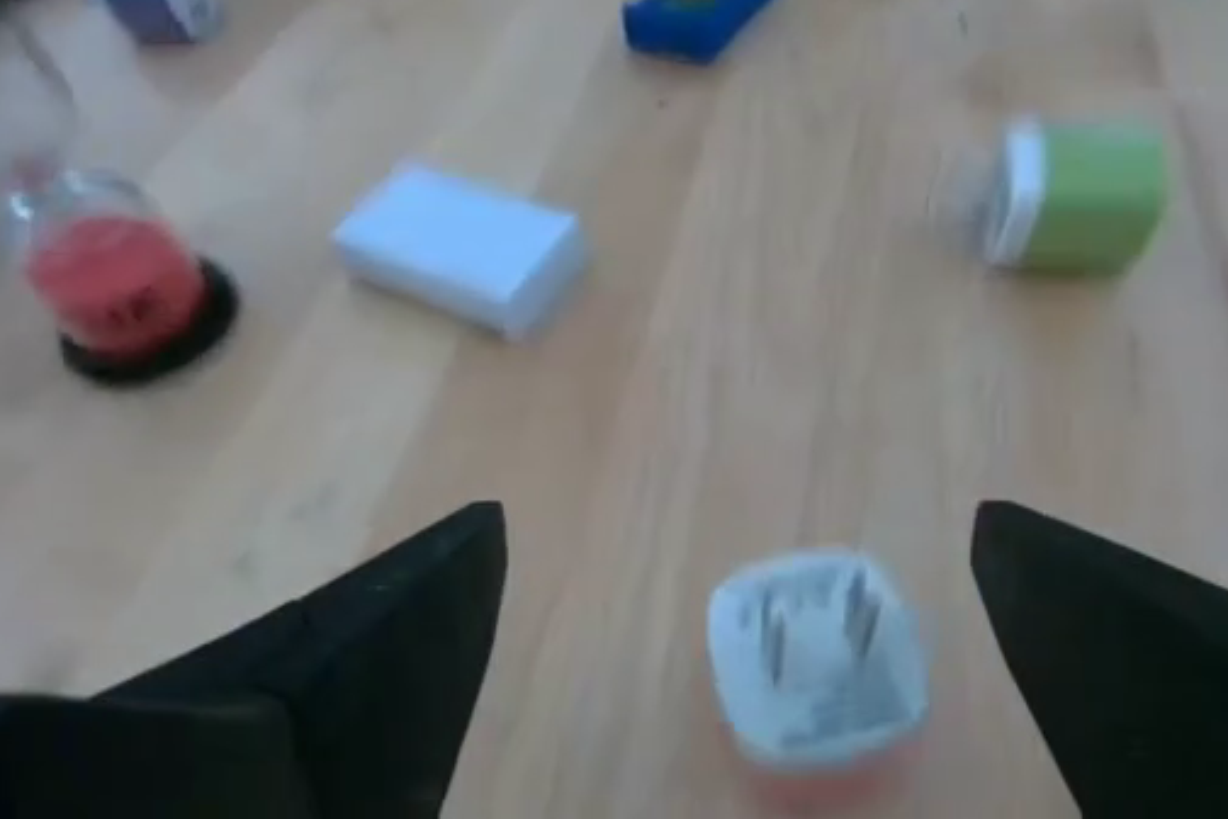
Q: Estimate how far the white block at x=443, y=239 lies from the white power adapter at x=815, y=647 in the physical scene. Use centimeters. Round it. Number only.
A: 14
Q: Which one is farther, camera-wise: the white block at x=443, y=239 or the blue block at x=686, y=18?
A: blue block
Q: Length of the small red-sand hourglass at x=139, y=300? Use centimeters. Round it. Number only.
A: 5
